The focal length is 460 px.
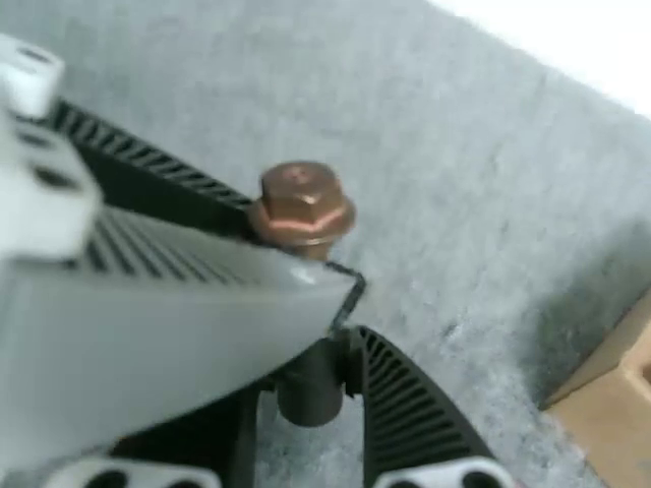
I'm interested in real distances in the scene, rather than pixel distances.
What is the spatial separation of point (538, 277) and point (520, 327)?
41 mm

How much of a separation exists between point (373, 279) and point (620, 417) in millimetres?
118

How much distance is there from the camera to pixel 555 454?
0.641 ft

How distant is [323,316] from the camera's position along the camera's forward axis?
0.097 meters

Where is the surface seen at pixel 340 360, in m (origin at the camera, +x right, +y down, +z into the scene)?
(0.001, 0.028, 0.110)

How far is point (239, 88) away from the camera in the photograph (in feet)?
1.035

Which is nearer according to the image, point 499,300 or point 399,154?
point 499,300

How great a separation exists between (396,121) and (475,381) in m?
0.194

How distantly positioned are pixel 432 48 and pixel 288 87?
0.525 ft

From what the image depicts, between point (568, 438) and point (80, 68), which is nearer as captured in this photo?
point (568, 438)

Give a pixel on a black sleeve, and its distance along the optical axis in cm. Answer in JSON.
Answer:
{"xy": [308, 398], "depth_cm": 10.8}

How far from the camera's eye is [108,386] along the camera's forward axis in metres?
0.053

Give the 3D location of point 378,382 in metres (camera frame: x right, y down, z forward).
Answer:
(0.009, 0.030, 0.099)

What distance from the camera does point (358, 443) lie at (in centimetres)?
18.3

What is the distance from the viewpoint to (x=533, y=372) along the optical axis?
0.721 ft

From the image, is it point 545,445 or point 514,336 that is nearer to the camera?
point 545,445

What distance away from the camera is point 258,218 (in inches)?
3.71

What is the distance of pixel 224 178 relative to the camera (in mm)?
259
